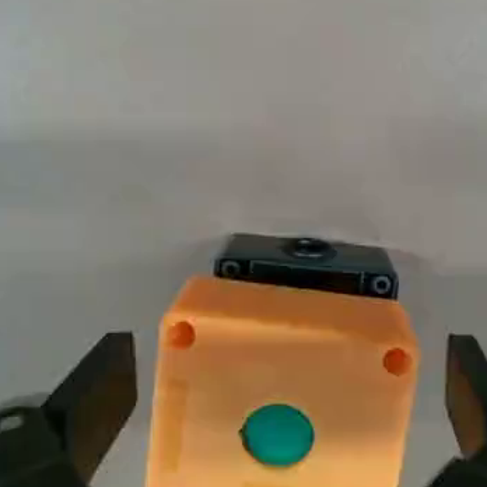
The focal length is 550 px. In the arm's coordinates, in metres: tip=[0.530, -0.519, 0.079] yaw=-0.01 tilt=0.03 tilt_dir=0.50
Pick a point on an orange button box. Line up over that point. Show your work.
Orange button box: pixel (286, 385)
Where the gripper would land: (294, 343)
Gap right in the picture ≈ -0.002 m
Gap up in the picture ≈ -0.012 m
Picture right, in the arm's axes = (cos(yaw), sin(yaw)) = (cos(-0.01), sin(-0.01)) = (1.000, -0.010)
Picture up, in the arm's axes = (-sin(yaw), cos(yaw)) = (0.010, 1.000)
Move = gap right × picture right + gap up × picture up = -0.002 × (1.000, -0.010) + (-0.012) × (0.010, 1.000) = (-0.002, -0.012) m
Target = tip + move = (0.530, -0.519) + (-0.002, -0.012) = (0.528, -0.531) m
Distance to move = √((-0.002)² + (-0.012)²) = 0.012 m
Lined up already (within 0.02 m)? 0.012 < 0.02, so yes
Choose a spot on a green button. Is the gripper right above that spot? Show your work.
Green button: pixel (280, 437)
Where the gripper would land: (294, 343)
Gap right in the picture ≈ -0.004 m
Gap up in the picture ≈ -0.027 m
Picture right, in the arm's axes = (cos(yaw), sin(yaw)) = (cos(-0.01), sin(-0.01)) = (1.000, -0.010)
Picture up, in the arm's axes = (-sin(yaw), cos(yaw)) = (0.010, 1.000)
Move = gap right × picture right + gap up × picture up = -0.004 × (1.000, -0.010) + (-0.027) × (0.010, 1.000) = (-0.004, -0.027) m
Target = tip + move = (0.530, -0.519) + (-0.004, -0.027) = (0.526, -0.546) m
Distance to move = √((-0.004)² + (-0.027)²) = 0.027 m
Lined up (within 0.02 m)? 0.027 ≥ 0.02, so no
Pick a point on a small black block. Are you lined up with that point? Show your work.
Small black block: pixel (305, 265)
Where the gripper would land: (294, 343)
Gap right in the picture ≈ 0.003 m
Gap up in the picture ≈ 0.008 m
Picture right, in the arm's axes = (cos(yaw), sin(yaw)) = (cos(-0.01), sin(-0.01)) = (1.000, -0.010)
Picture up, in the arm's axes = (-sin(yaw), cos(yaw)) = (0.010, 1.000)
Move = gap right × picture right + gap up × picture up = 0.003 × (1.000, -0.010) + 0.008 × (0.010, 1.000) = (0.003, 0.008) m
Target = tip + move = (0.530, -0.519) + (0.003, 0.008) = (0.533, -0.511) m
Distance to move = √(0.003² + 0.008²) = 0.009 m
Lined up (within 0.02 m)? 0.009 < 0.02, so yes
